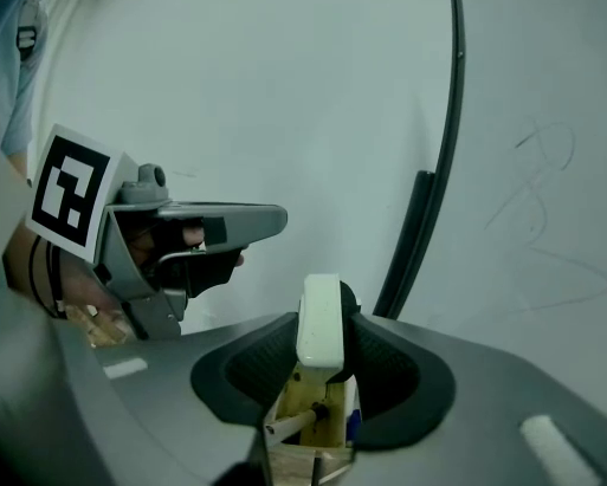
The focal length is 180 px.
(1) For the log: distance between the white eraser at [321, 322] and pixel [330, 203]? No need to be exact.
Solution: 0.47 meters
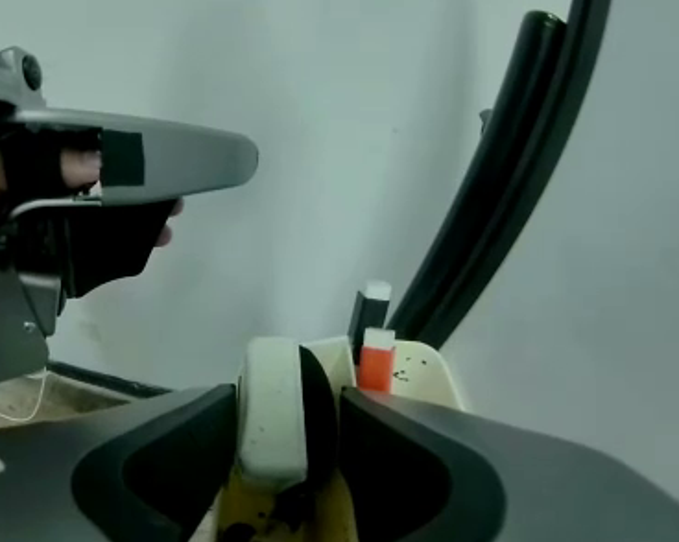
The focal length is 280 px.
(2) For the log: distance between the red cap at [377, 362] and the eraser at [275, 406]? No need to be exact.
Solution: 0.04 meters
